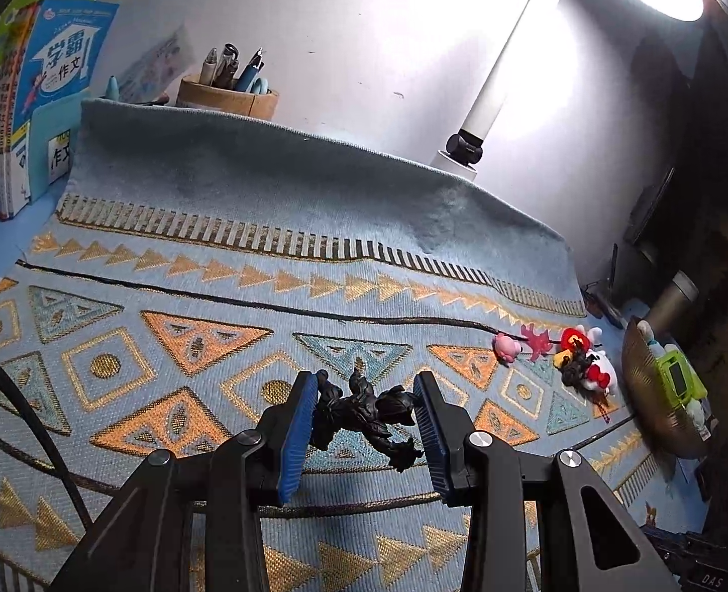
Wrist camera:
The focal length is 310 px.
Compute the depth difference, the lamp post at (491, 81) minus the black spiky figurine at (367, 410). Reply in plain English.
From the camera, the lamp post at (491, 81) is more distant than the black spiky figurine at (367, 410) by 4.3 inches.

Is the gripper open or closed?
Partly open, around a black figurine

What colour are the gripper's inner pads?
Blue

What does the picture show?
A gripper with a black figurine between its jaws above a patterned cloth, with small toys, books, a pen holder and a lamp around it.

